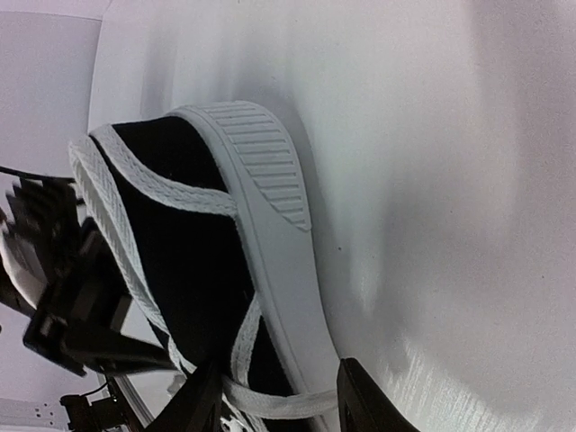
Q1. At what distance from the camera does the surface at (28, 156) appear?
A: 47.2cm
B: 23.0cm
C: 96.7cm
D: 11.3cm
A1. A

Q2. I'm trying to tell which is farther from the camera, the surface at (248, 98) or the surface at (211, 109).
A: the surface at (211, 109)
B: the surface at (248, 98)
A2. B

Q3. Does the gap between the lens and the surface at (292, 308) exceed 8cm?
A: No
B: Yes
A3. B

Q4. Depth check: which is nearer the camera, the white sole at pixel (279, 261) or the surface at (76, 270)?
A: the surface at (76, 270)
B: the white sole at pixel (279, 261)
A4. B

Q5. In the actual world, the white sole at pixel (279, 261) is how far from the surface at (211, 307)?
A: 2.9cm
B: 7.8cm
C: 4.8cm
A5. A

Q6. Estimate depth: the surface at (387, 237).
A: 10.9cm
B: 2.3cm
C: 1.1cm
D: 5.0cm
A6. A

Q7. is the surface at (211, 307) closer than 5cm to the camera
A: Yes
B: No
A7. B

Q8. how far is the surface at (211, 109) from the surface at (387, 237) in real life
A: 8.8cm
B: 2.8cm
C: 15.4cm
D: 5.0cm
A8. A

